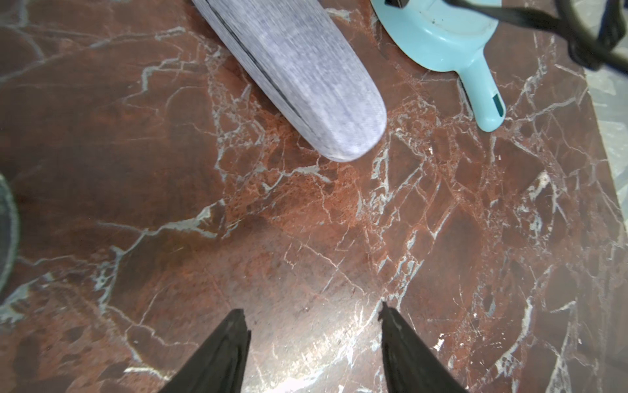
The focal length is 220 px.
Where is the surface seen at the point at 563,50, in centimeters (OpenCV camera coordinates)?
(35.3, -19.2, 31.0)

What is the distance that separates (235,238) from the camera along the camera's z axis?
0.14 m

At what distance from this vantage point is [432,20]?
0.18m

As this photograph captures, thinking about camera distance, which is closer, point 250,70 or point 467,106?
point 250,70

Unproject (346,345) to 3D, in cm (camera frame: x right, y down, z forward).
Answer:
(2.6, 10.7, 16.8)

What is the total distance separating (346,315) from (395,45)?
0.732 ft

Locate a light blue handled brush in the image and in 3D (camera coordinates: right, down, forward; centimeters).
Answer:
[442, 41], at (11.1, -12.4, 18.9)

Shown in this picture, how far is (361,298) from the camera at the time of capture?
175 millimetres

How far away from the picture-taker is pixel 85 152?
12.1 cm

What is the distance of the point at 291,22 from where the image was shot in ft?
0.42

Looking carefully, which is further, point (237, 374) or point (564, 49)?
point (564, 49)

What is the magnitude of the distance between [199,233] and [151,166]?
0.152 feet

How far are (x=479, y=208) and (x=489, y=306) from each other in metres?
0.09

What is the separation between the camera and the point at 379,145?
19.0cm

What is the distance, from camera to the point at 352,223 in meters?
0.18

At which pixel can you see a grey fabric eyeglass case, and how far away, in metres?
[298,68], 0.129 metres

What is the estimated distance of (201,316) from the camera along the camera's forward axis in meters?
0.14

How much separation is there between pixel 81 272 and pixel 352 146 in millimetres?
164

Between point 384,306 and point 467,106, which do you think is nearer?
point 384,306
